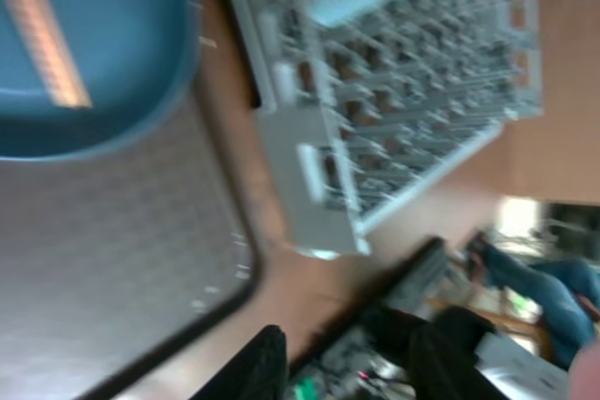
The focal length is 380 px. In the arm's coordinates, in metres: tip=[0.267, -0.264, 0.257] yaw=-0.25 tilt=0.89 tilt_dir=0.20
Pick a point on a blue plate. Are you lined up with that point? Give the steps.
Blue plate: at (130, 35)
Spot straight below the gripper: (72, 228)
Error right in the picture ≈ 0.041 m
Error up in the picture ≈ 0.140 m
Picture right, in the arm's axes = (cos(yaw), sin(yaw)) = (cos(-0.25), sin(-0.25)) = (0.969, -0.247)
Picture up, in the arm's axes = (-sin(yaw), cos(yaw)) = (0.247, 0.969)
Move = error right × picture right + error up × picture up = 0.041 × (0.969, -0.247) + 0.140 × (0.247, 0.969) = (0.074, 0.126) m
Goal = tip + move = (0.267, -0.264) + (0.074, 0.126) = (0.341, -0.138) m
Length of the move = √(0.074² + 0.126²) = 0.146 m
Lined up (within 0.02 m)? 0.146 ≥ 0.02, so no
